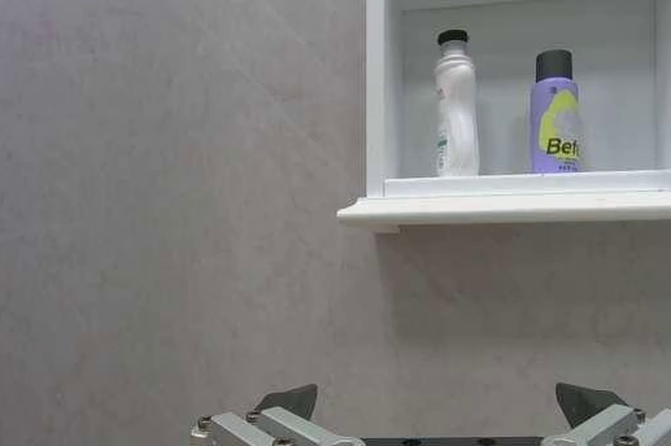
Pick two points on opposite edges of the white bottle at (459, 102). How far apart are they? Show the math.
Actual size ≈ 3.6 cm
Edge pixels: (438, 104), (476, 102)
Apparent size = √((476 − 438)² + (104 − 102)²) = 38 px
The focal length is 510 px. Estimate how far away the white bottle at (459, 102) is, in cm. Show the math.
Depth = focal length × actual size ÷ apparent size = 510 × 3.6 ÷ 38 = 48.3 cm
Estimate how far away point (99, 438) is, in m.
0.649
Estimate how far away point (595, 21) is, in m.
0.526
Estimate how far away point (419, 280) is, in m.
0.566
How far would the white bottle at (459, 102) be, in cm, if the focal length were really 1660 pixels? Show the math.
Depth = focal length × actual size ÷ apparent size = 1660 × 3.6 ÷ 38 = 157.3 cm
